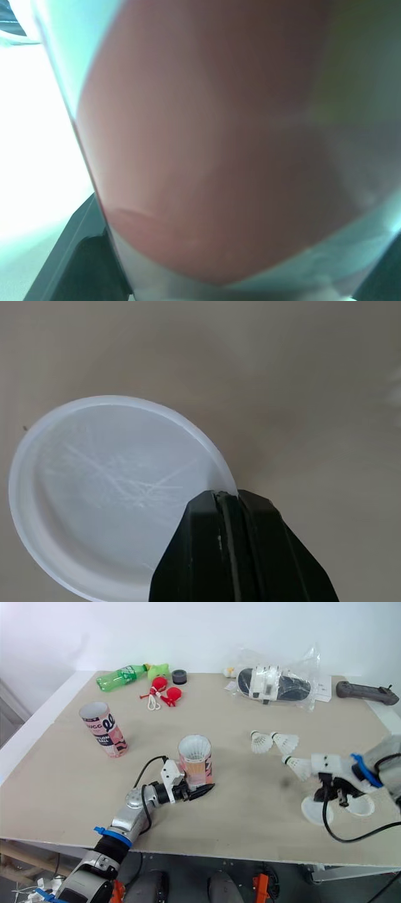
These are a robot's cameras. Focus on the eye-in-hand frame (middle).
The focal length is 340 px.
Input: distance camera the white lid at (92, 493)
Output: That's 10.8 cm.
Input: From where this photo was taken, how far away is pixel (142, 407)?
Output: I'd estimate 9.5 cm.
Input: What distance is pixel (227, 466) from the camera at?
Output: Looks like 10.0 cm.
